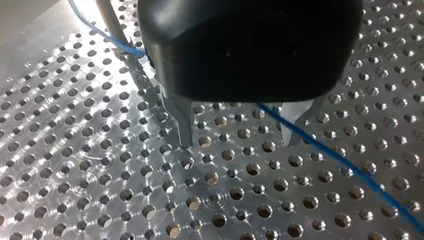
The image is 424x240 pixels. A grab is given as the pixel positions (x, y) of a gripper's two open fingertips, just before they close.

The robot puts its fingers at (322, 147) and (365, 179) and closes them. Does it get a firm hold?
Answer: No

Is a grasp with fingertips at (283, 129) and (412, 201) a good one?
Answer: Yes

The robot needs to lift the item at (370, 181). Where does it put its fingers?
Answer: [[286, 143], [402, 183]]

